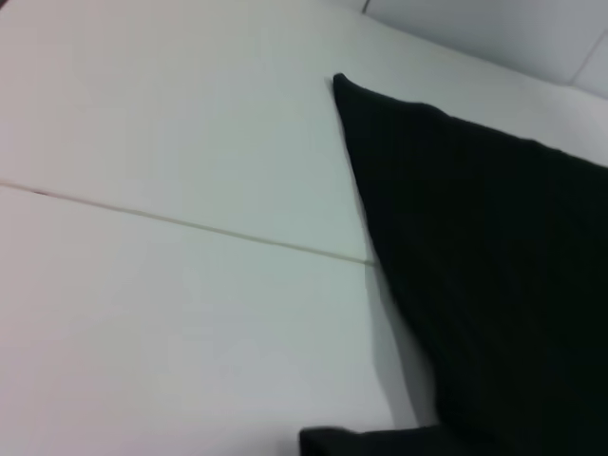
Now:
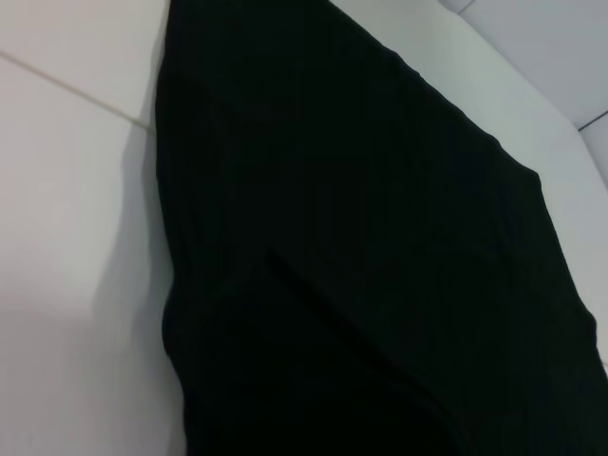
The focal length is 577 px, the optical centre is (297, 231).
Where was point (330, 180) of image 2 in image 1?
[525, 264]
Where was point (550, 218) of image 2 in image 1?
out of view
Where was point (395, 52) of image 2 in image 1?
[532, 139]
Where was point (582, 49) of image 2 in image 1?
out of view
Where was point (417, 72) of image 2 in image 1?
[558, 149]
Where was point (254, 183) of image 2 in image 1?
[467, 284]
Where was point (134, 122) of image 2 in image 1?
[365, 262]
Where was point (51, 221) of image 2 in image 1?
[346, 350]
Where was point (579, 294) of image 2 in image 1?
out of view
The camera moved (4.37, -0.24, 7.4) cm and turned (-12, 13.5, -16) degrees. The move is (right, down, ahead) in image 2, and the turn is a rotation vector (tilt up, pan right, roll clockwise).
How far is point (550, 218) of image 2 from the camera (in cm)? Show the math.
Same point in image 1: out of view, so can't triangulate
Estimated depth ≈ 68.6 cm
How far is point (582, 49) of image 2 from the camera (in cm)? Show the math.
Same point in image 1: out of view, so can't triangulate
Estimated depth ≈ 94.5 cm
